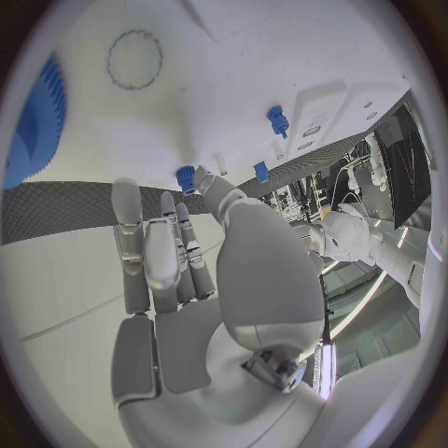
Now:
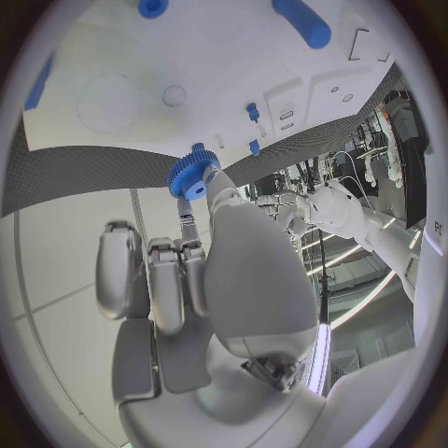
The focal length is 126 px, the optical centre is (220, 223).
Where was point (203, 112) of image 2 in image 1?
[199, 111]
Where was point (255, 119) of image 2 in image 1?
[282, 132]
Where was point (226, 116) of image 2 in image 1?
[236, 123]
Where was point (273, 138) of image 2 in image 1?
[283, 159]
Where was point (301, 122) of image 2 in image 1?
[319, 141]
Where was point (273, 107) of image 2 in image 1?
[303, 118]
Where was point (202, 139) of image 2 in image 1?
[194, 160]
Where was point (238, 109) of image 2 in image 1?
[257, 114]
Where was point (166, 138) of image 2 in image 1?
[136, 160]
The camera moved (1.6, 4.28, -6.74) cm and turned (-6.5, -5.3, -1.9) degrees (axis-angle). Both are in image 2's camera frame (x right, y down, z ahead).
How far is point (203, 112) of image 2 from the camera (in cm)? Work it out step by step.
Same point in image 1: (199, 111)
Lens distortion: too large to triangulate
Depth by eye ≈ 13.1 cm
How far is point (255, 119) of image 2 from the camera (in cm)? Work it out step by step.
Same point in image 1: (282, 132)
Lens distortion: too large to triangulate
Depth by eye ≈ 14.4 cm
